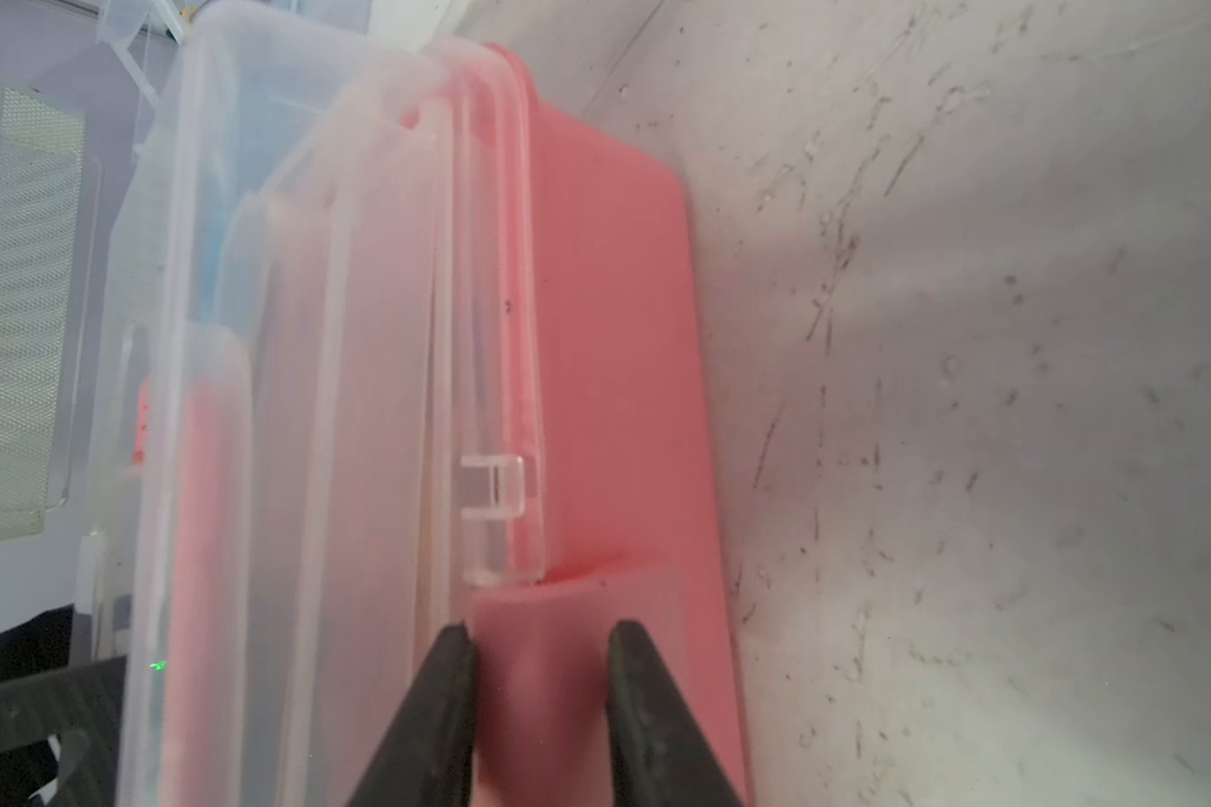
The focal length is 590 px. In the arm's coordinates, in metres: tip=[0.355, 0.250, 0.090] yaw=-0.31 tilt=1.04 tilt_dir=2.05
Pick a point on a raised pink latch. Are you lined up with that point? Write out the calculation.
Raised pink latch: pixel (551, 625)
Where the gripper would land, going straight down: (538, 657)
Gap right in the picture ≈ 0.006 m
Gap up in the picture ≈ 0.006 m
Picture right, in the arm's axes = (cos(yaw), sin(yaw)) = (cos(-0.31), sin(-0.31)) = (0.952, -0.305)
Picture up, in the arm's axes = (-sin(yaw), cos(yaw)) = (0.305, 0.952)
Move = gap right * picture right + gap up * picture up = 0.006 * (0.952, -0.305) + 0.006 * (0.305, 0.952) = (0.008, 0.004) m
Target = tip + move = (0.355, 0.250) + (0.008, 0.004) = (0.363, 0.254) m
Distance to move = sqrt(0.008^2 + 0.004^2) = 0.009 m
Lined up (within 0.02 m)? 0.009 < 0.02, so yes
